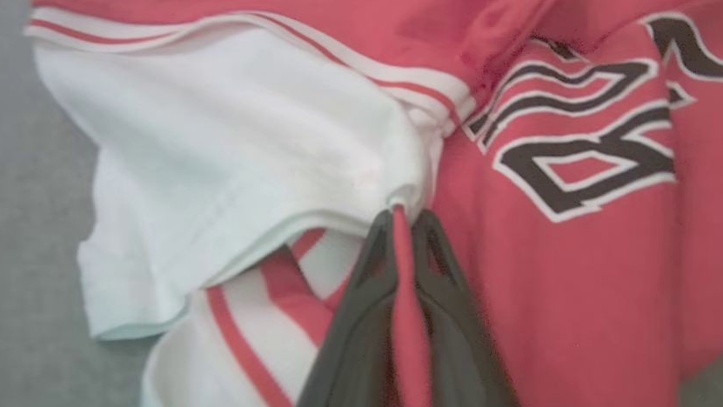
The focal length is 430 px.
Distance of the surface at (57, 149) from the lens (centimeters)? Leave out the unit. 14.8
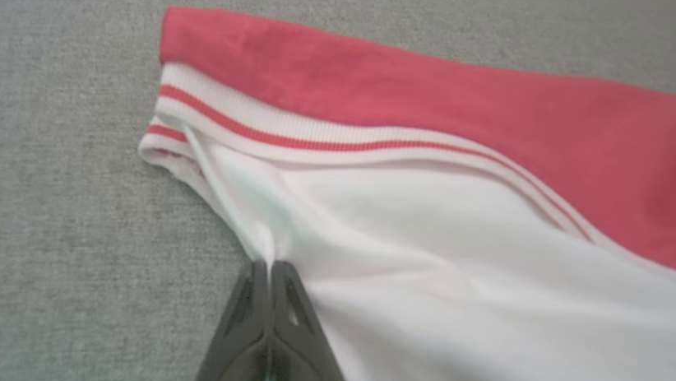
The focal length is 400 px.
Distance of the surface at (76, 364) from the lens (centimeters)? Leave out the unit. 7.1
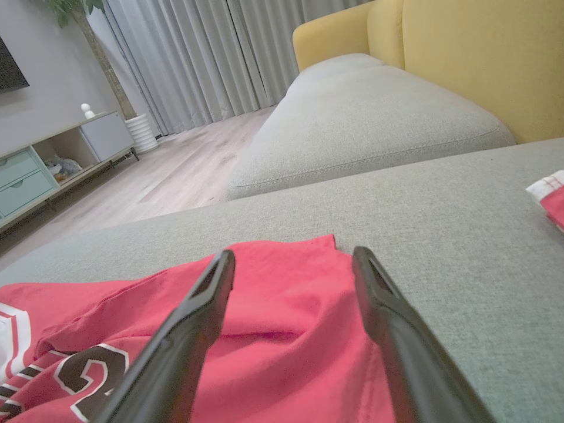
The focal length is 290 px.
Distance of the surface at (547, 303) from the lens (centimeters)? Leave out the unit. 14.1
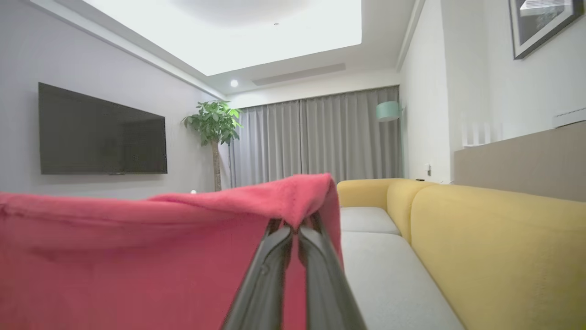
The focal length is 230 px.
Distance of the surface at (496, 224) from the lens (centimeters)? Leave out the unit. 54.4
